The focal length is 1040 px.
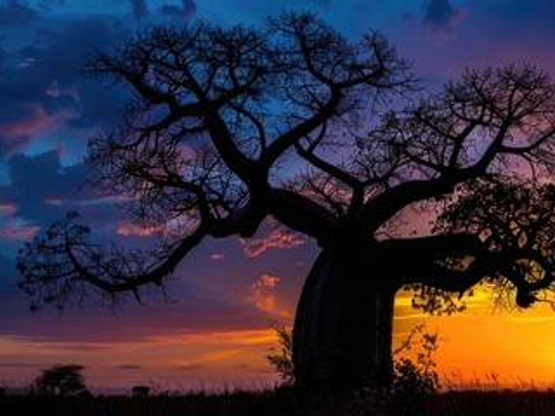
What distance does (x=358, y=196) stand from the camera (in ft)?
93.5

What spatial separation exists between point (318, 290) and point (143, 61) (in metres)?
6.84

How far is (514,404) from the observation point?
705 inches

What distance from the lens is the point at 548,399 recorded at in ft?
66.8

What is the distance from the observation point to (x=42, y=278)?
85.3 feet

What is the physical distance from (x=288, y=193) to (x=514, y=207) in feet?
18.7

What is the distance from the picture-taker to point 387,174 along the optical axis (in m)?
29.0

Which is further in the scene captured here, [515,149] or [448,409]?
[515,149]

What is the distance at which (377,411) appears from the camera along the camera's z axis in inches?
620

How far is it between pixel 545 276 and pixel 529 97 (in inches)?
185

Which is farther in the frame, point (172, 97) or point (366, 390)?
point (172, 97)

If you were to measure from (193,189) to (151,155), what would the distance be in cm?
140

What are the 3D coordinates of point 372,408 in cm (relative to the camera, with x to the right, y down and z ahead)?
(144, 306, 1588)

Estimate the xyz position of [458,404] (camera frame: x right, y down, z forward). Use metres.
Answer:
(3.29, 3.57, 18.80)

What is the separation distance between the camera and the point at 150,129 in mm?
25569

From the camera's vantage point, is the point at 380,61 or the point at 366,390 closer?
the point at 366,390

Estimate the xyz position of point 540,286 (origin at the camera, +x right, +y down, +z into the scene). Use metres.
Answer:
(6.75, 2.03, 26.55)

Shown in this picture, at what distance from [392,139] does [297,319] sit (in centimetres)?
609

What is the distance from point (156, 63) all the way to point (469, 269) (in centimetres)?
922

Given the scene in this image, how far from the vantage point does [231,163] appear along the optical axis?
24008 mm

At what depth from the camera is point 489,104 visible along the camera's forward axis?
1073 inches
